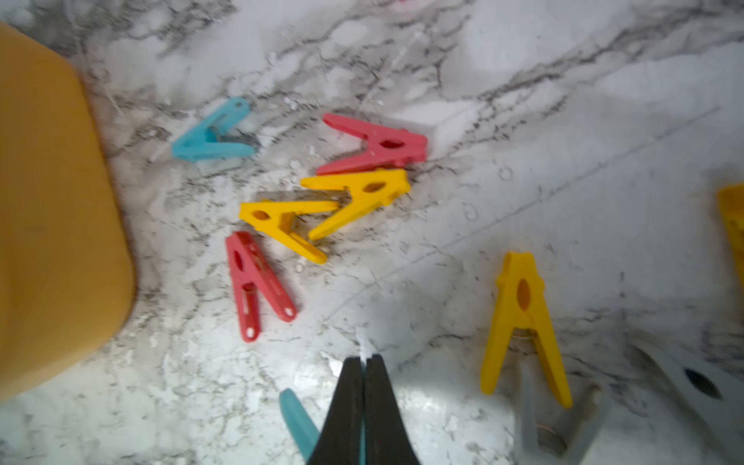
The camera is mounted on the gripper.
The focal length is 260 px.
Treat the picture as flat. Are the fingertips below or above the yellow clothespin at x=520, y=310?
Below.
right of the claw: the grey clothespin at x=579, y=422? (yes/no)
Yes.
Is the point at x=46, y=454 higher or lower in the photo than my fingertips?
Lower.
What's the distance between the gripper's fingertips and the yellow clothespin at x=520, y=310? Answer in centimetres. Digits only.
6.4
